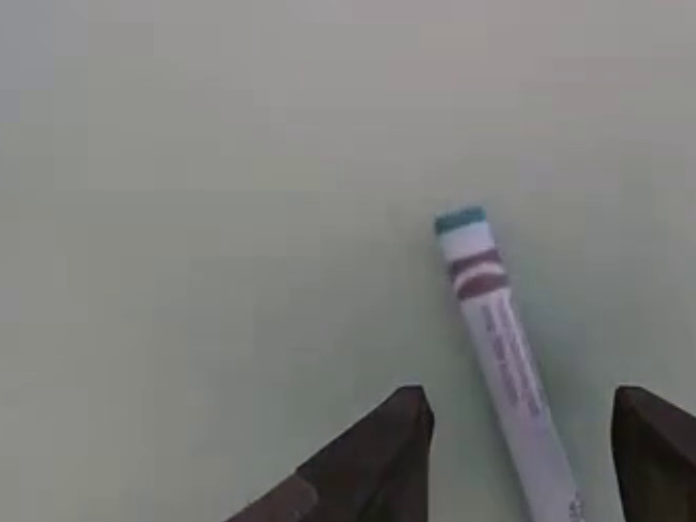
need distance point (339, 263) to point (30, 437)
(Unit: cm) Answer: Just about 5.7 centimeters.
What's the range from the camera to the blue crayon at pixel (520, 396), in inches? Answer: Roughly 4.0 inches.
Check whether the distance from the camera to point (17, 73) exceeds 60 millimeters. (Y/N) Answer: Y.
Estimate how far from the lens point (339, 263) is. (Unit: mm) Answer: Roughly 105 millimeters.
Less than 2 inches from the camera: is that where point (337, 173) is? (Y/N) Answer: N.
